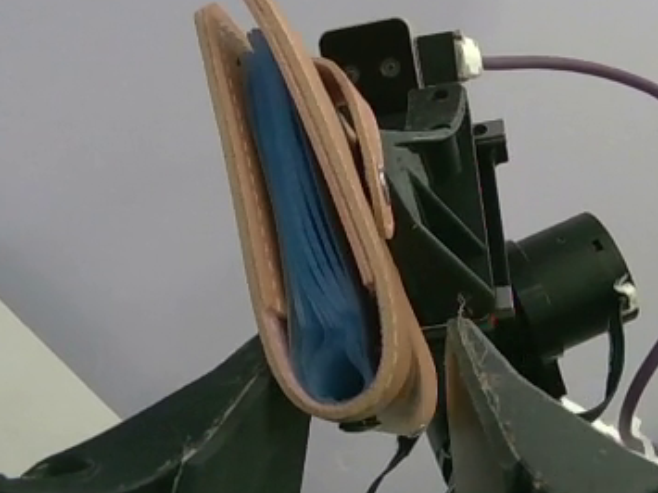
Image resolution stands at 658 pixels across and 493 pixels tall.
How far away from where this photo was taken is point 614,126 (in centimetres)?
73.2

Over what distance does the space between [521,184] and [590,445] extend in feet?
2.31

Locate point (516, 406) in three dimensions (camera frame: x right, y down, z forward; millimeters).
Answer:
(24, 21, 93)

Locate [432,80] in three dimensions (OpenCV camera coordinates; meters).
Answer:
(0.046, -0.073, 0.320)

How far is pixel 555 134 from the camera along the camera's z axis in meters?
0.74

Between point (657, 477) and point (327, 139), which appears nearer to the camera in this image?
point (657, 477)

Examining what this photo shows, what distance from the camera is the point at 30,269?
78.9cm

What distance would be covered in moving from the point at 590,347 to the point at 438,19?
0.36m

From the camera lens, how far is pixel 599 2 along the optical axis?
69.5 centimetres

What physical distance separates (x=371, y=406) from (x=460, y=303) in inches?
4.53

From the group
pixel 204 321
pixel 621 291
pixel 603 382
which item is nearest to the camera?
pixel 621 291

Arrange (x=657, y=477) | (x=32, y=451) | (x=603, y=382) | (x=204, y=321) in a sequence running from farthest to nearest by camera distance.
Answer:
(x=204, y=321), (x=603, y=382), (x=32, y=451), (x=657, y=477)

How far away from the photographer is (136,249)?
2.540ft

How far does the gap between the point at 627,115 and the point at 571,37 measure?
102 mm

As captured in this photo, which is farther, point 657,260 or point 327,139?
point 657,260

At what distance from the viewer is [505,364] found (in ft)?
0.36

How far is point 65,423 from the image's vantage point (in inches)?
26.84

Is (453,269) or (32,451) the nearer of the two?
(453,269)

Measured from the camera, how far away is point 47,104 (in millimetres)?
753

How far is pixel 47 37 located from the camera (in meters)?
0.74

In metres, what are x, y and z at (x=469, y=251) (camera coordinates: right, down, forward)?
(0.046, 0.002, 0.236)

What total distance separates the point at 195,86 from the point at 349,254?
64.9cm

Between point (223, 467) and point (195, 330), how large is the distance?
0.72 metres
